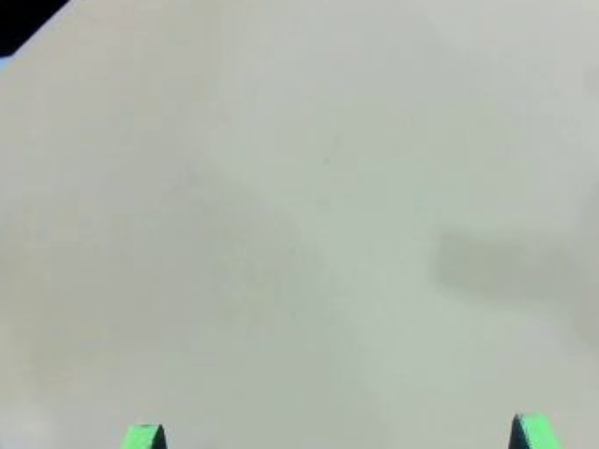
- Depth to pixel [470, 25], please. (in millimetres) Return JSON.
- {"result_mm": 355}
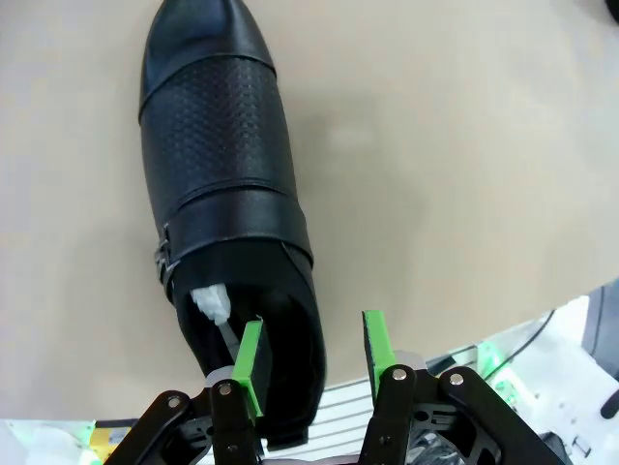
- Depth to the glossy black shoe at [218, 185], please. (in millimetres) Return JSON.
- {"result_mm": 149}
